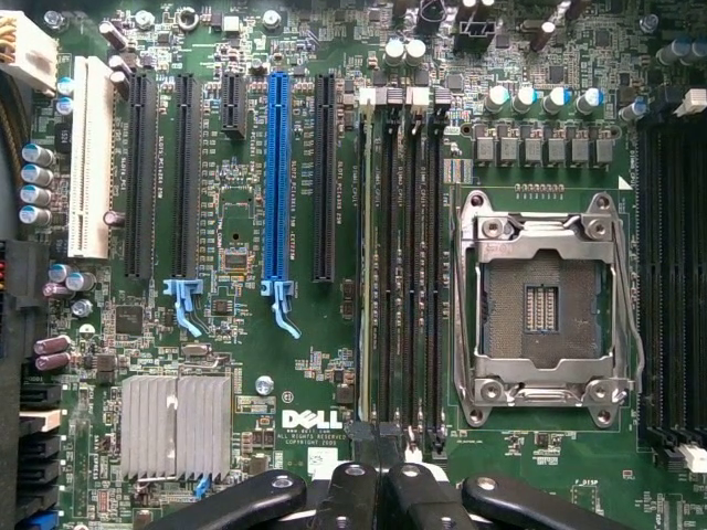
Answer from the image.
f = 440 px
Determine whether the spot at pixel (33, 139) is positioned at a distance of less than 10 cm from the camera. True or false? Answer: False.
At what distance from the camera does the processor socket seen at (546, 304) appear? Reply in plain English. Answer: I'd say 19.1 cm.
How far away does the motherboard seen at (310, 374) sit from the point where this was shot? Reply in plain English. Answer: 19.3 cm or so.
depth of the spot at pixel (234, 409)
Reply in plain English. Answer: Roughly 19.2 cm from the viewpoint.
Give the depth of the spot at pixel (565, 198) relative to the camera. Reply in plain English. Answer: The depth is 19.4 cm.
